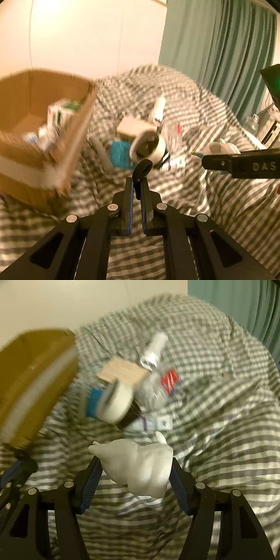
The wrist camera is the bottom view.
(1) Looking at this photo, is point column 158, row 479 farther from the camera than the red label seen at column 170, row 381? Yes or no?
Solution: No
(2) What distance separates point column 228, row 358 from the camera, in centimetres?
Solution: 26.0cm
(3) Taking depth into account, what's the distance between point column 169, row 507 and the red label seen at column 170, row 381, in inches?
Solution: 9.6in
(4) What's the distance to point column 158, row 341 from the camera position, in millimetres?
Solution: 272mm
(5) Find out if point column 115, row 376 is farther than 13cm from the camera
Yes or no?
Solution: Yes
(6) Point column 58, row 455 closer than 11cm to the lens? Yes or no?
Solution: No
